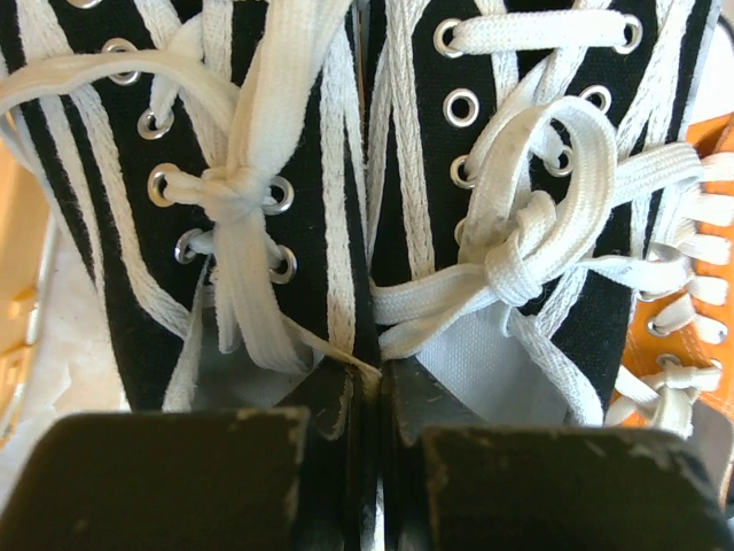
### Could you check which is nearer to the camera, point column 335, row 145 or point column 712, row 434?
point column 335, row 145

### Length of the straight line joining point column 252, row 117 and point column 327, row 142?
16 millimeters

### Estimate depth: point column 321, row 268.
96 millimeters

### depth from camera for point column 568, row 251
97 millimeters

### Please report the distance between the lens and point column 169, row 62.
88 millimeters

### Give me the direct distance from point column 169, row 62 to point column 712, row 434.
264 millimeters

### How far away from the viewer does point column 327, row 142 sit?
92 millimeters

### Please compute the straight-line distance between point column 321, row 268 and point column 335, row 145.
26 millimeters

